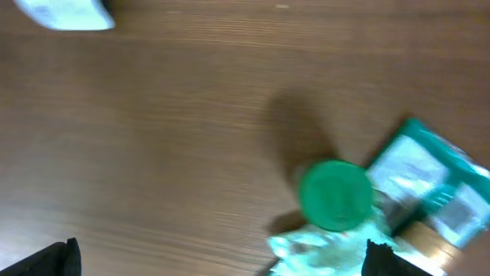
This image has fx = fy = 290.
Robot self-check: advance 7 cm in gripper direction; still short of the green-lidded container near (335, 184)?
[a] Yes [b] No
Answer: a
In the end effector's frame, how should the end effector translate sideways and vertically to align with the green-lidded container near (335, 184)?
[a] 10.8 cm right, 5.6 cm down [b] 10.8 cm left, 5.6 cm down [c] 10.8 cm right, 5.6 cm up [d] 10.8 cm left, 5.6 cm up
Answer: a
